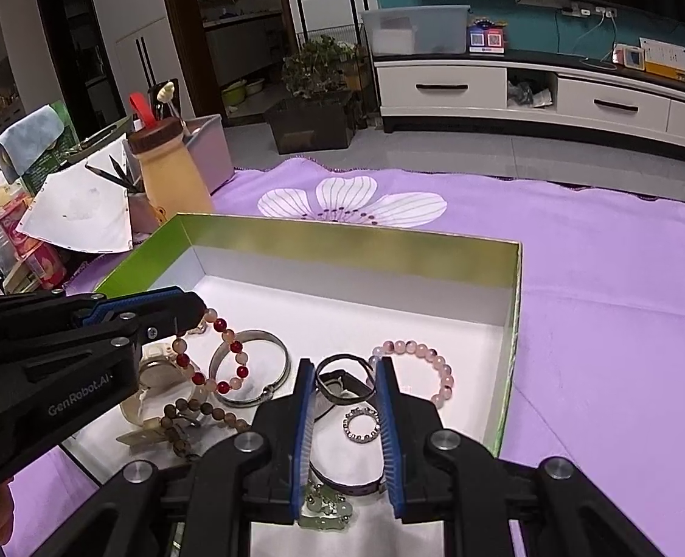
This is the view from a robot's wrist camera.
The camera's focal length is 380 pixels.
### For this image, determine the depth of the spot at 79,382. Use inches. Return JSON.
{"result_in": 3.5}

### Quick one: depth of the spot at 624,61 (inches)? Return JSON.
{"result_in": 48.1}

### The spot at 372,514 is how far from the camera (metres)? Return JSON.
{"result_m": 0.166}

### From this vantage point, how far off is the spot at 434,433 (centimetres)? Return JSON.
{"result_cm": 8.1}

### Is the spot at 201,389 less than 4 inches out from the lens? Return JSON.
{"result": false}

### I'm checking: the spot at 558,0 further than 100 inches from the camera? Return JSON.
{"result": false}

